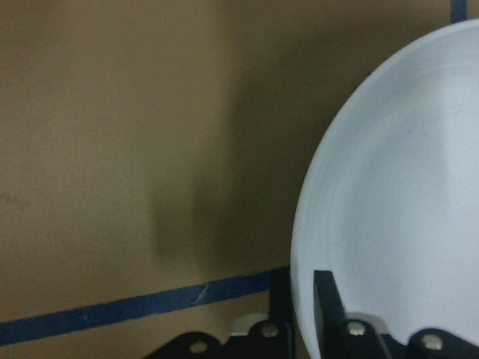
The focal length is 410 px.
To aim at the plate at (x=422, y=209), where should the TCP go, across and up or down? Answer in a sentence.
For the TCP to aim directly at the plate, the required in-plane correction is 2.3 inches right and 1.0 inches up.
